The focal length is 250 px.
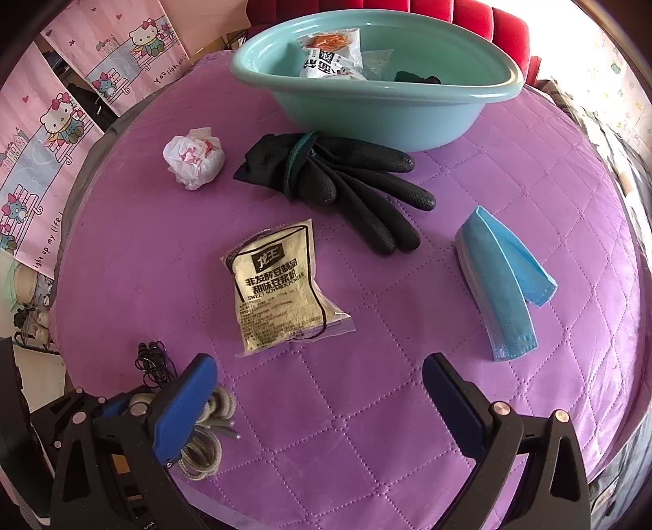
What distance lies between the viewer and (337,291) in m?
0.171

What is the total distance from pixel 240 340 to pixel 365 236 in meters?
0.115

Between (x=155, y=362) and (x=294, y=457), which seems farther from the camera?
(x=155, y=362)

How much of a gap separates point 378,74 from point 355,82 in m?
0.160

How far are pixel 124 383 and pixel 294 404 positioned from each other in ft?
0.582

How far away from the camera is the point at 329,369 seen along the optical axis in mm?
156

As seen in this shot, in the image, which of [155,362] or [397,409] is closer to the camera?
[397,409]

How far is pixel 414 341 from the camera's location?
0.151 metres

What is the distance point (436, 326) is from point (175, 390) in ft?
0.495

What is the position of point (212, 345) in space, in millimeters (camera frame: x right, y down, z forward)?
(-83, 48, 174)

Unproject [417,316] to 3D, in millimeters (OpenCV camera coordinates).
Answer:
(63, 22, 155)

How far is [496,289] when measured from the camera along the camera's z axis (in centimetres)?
12.3

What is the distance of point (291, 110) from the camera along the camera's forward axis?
6.64 inches

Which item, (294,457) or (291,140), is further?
(291,140)

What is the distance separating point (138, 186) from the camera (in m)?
0.239

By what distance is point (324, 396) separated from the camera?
15.1cm

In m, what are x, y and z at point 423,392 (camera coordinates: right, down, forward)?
(0.065, 0.070, 0.140)

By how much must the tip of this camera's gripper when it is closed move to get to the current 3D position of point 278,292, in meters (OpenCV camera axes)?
(-0.029, -0.030, 0.034)

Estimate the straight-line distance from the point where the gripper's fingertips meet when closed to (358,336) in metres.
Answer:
0.038

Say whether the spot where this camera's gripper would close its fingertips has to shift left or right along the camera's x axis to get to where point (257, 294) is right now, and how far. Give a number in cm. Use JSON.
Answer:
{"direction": "left", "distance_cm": 4.4}

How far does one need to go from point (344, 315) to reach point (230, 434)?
122 mm

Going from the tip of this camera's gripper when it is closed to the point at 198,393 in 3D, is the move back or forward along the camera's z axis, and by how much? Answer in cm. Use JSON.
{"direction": "back", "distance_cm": 4.1}

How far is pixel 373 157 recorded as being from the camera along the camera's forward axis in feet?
0.517

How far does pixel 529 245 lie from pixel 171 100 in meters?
0.545

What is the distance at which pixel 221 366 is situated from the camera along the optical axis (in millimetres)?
168
